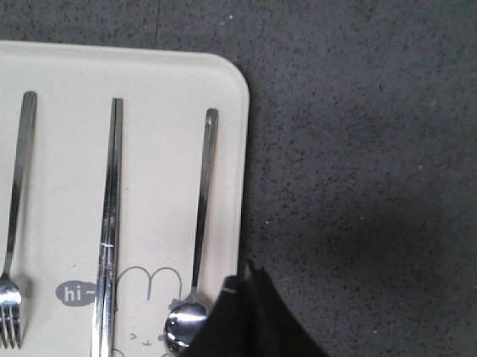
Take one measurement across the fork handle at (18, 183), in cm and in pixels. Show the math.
Physical size ≈ 13.7 cm
Edges: (6, 275), (31, 91)
Size in the image = √((31 − 6)² + (275 − 91)²) = 186 px
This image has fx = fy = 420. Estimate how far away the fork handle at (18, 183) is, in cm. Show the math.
Distance = focal length × physical size ÷ size in the image = 420 × 13.7 ÷ 186 = 30.9 cm
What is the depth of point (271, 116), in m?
0.32
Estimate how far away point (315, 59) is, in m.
0.33
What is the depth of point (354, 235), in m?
0.31
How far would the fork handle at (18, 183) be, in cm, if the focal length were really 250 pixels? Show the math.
Distance = focal length × physical size ÷ size in the image = 250 × 13.7 ÷ 186 = 18.4 cm
